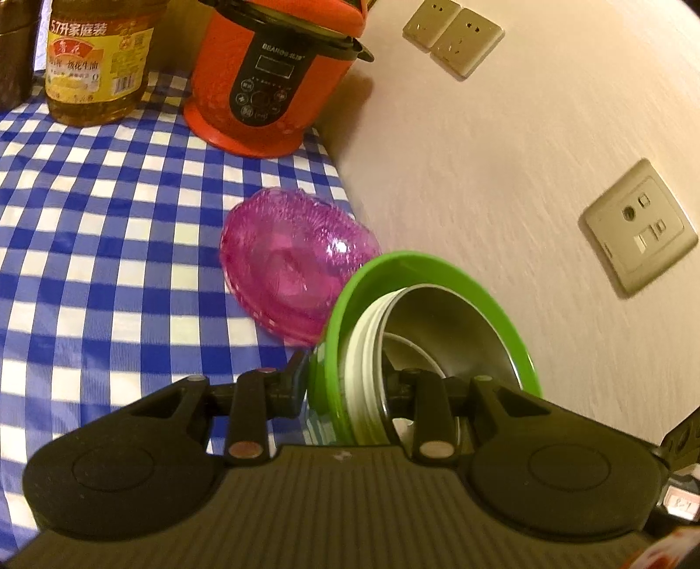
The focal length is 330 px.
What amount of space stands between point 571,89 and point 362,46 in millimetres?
296

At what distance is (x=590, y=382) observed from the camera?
21.0cm

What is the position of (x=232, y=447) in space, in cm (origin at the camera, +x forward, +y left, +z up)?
(6.1, 2.3, -3.7)

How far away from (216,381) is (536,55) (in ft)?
1.459

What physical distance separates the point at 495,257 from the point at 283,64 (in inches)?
12.29

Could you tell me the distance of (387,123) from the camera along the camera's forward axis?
430 mm

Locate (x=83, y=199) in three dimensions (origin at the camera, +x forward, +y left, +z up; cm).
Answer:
(26.5, 27.9, 8.3)

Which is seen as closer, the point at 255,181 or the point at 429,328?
the point at 429,328

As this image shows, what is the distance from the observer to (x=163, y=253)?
0.290 metres

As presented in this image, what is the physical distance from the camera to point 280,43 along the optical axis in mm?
289

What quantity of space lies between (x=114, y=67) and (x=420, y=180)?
0.416m

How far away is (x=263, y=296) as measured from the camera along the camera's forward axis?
290 mm

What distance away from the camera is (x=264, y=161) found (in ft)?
1.452

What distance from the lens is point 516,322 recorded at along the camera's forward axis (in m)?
0.279

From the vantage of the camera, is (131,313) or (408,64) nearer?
(131,313)

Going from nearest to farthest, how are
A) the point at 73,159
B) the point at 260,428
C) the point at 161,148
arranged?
the point at 260,428 < the point at 73,159 < the point at 161,148

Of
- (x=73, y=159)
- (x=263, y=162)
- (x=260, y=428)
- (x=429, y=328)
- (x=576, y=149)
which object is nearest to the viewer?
(x=260, y=428)

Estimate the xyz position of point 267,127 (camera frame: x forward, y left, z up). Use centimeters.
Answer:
(38.7, 9.6, 19.4)

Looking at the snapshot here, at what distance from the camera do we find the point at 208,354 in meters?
0.262

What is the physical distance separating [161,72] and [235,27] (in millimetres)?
256

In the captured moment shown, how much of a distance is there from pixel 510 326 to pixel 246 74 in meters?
0.367

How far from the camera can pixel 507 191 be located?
0.287m
